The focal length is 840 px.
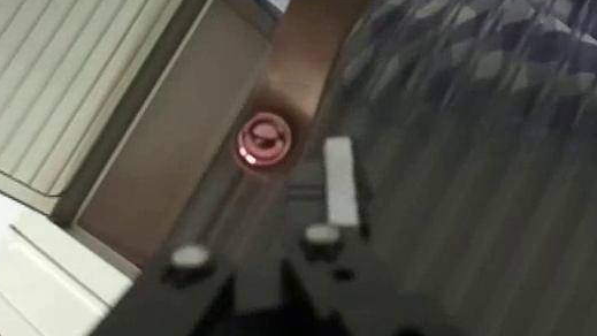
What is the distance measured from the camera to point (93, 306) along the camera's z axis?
0.398 meters

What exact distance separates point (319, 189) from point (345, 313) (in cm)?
5.1

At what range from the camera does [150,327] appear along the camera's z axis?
107mm

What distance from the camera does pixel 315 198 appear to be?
148 mm

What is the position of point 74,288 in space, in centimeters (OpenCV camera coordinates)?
(-10.8, 5.7, 41.6)

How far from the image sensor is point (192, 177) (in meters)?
0.557

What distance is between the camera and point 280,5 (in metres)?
0.516

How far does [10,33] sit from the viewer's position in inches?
17.35

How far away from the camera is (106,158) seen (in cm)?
47.4

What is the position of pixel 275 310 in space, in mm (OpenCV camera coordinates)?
(-3, 19, 119)

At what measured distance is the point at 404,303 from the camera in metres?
0.105

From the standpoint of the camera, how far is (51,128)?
0.461m

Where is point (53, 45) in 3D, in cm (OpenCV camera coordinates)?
(-13.2, -6.6, 45.4)
